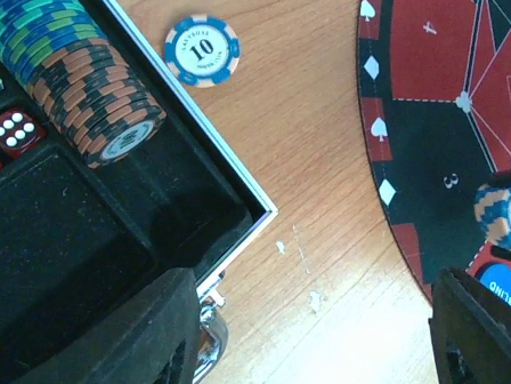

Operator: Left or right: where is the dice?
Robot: left
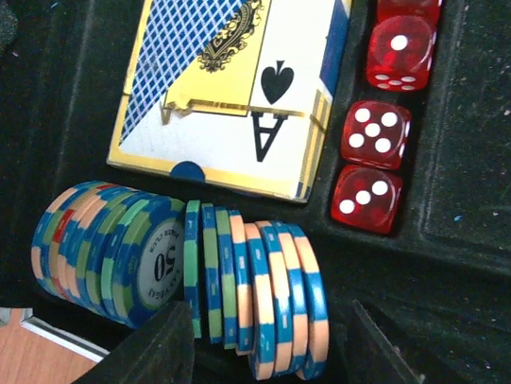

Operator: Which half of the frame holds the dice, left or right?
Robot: right
